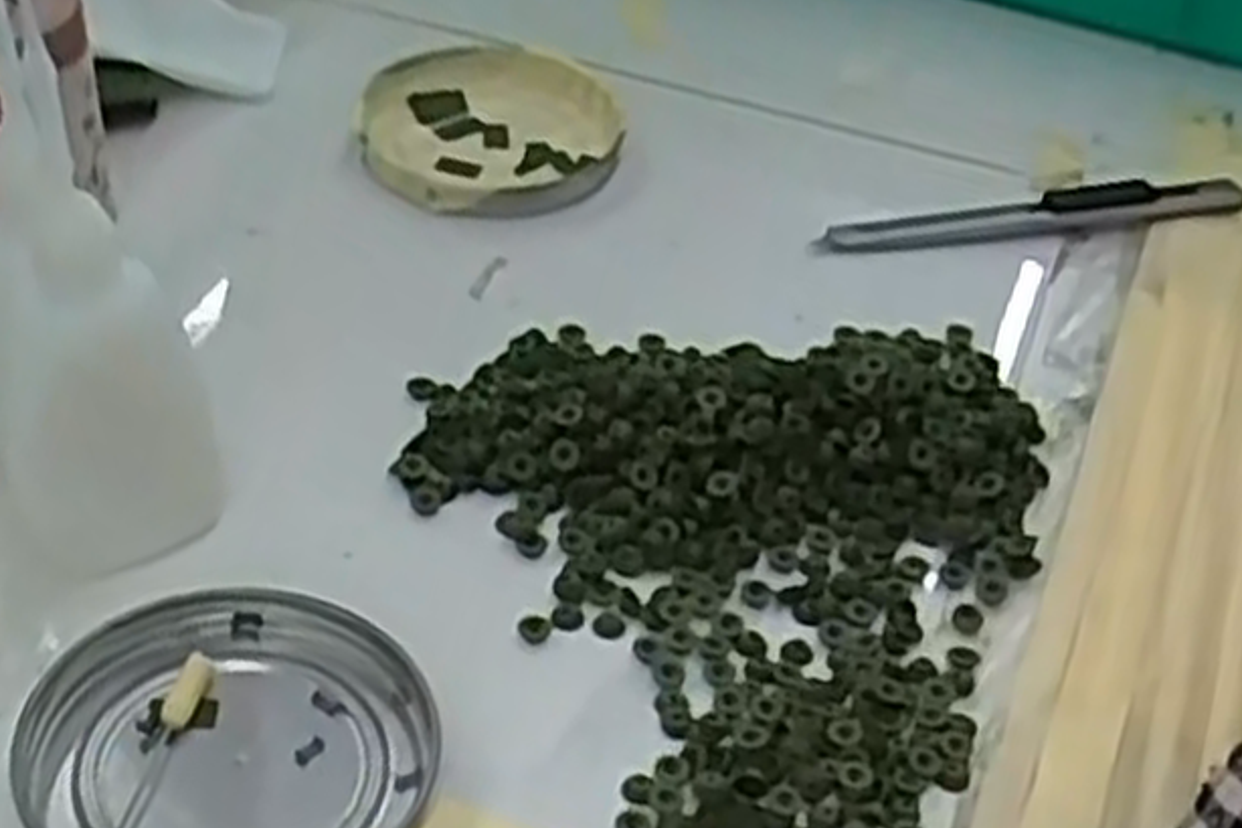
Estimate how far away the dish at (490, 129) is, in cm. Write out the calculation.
Opposite edges: (356, 125), (626, 127)
Actual span ≈ 8.1 cm
Apparent span = √((626 - 356)² + (127 - 125)²) = 270 px
Focal length ≈ 1580 px
Distance from the camera = focal length × actual span / apparent span = 1580 × 8.1 / 270 = 47.4 cm
